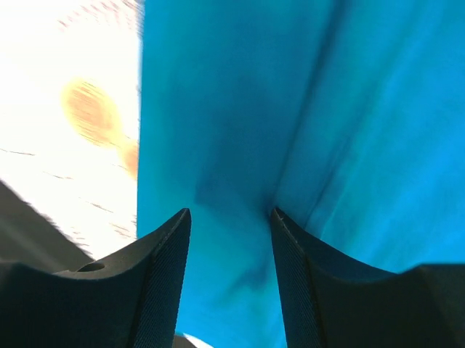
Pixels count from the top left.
To center on the teal cloth seen at (318, 109), the arm must translate right.
The gripper's remaining advance to be level with the teal cloth seen at (318, 109) is 1.4 cm.
